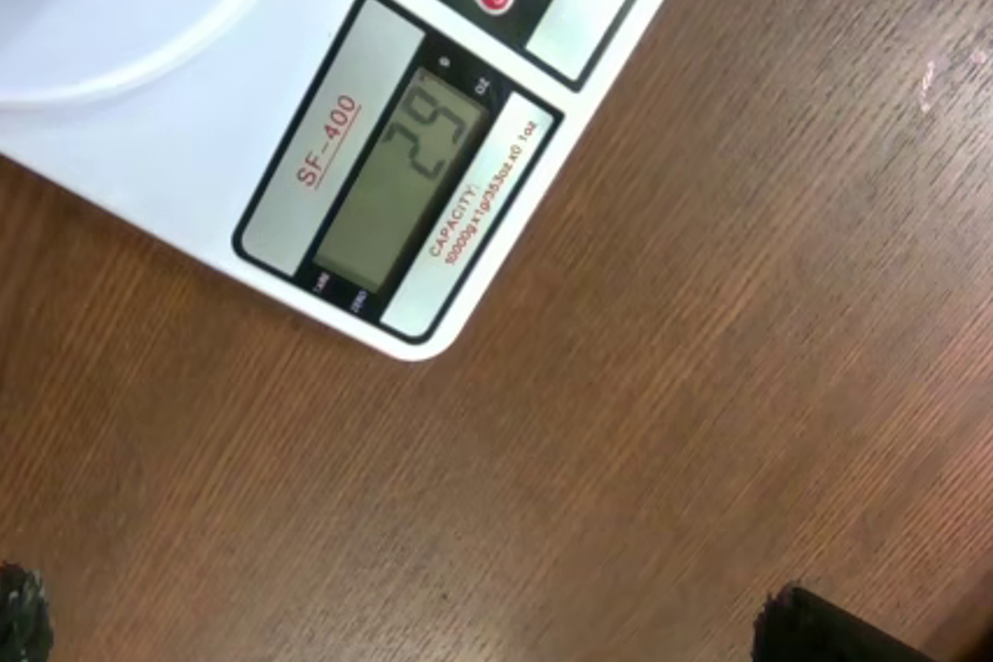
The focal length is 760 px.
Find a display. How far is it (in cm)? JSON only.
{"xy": [439, 120], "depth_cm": 17.9}
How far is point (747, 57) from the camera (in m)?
0.196
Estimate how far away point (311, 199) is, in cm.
18.0
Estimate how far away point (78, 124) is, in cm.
16.8
